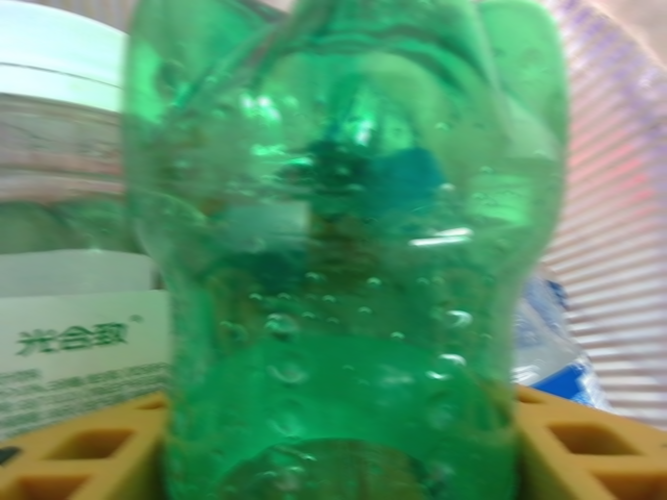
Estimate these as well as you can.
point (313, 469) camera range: 44 mm.
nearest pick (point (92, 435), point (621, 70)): Point (92, 435).
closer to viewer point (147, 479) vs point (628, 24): Point (147, 479).
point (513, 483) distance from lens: 64 mm.
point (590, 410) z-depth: 74 mm.
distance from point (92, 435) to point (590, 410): 89 mm.
